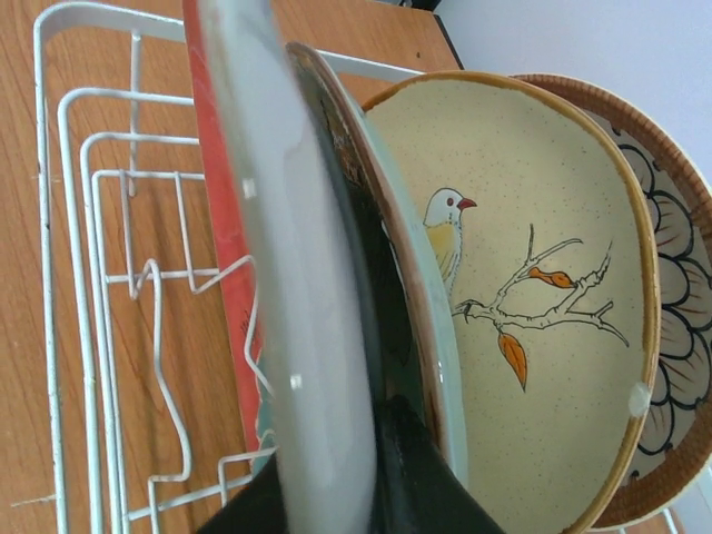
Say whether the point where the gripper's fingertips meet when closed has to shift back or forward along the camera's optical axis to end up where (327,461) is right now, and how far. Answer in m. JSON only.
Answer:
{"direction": "back", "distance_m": 0.034}

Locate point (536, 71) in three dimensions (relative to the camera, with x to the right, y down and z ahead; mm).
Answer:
(185, -197, 440)

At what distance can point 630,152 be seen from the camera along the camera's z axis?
0.158m

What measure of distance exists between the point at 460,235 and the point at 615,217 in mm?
66

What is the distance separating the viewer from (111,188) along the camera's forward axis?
0.836 feet

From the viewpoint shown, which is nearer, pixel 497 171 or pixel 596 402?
pixel 596 402

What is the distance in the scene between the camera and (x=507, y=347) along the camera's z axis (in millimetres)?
167

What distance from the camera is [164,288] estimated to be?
0.247 m

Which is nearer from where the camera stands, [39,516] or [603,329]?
[603,329]

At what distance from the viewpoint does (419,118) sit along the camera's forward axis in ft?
0.611

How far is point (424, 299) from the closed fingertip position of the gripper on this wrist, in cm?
2.9

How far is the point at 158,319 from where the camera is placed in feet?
0.774

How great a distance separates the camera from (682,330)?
5.97 inches

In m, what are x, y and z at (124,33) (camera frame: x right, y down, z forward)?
(-0.159, -0.159, 0.296)

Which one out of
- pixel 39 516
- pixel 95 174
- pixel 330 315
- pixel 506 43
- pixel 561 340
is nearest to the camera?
pixel 330 315

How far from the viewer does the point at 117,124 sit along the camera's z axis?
271mm

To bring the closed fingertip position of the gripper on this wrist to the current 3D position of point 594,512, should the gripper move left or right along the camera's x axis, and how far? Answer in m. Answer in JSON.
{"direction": "right", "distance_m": 0.068}

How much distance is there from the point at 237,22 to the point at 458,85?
11.3 cm

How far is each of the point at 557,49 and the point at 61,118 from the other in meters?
0.426

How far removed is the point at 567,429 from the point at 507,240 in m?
0.069

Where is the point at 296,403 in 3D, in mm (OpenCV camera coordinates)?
(-8, 20, 63)

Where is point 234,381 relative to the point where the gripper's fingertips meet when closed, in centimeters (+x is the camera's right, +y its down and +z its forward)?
(-7.0, 3.3, 15.1)

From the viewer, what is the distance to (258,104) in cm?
7.0

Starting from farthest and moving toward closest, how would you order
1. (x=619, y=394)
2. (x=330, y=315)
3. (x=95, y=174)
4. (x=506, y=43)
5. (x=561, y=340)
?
(x=506, y=43) > (x=95, y=174) > (x=561, y=340) > (x=619, y=394) > (x=330, y=315)

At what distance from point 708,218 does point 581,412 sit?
70 millimetres

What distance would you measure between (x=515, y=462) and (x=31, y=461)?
8.23 inches

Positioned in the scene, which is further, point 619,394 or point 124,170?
point 124,170
